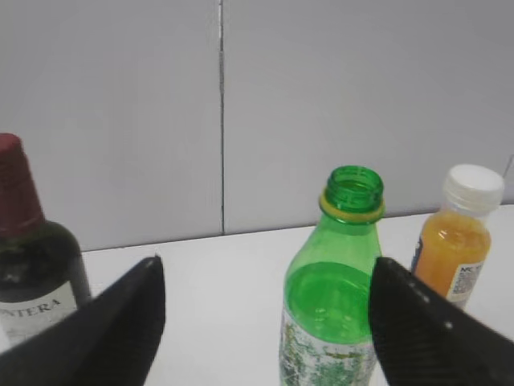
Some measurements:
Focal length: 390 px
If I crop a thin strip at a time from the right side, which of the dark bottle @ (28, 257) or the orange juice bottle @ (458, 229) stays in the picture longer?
The dark bottle

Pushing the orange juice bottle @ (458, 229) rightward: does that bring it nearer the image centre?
No

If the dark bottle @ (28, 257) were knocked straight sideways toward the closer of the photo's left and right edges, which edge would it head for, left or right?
Left

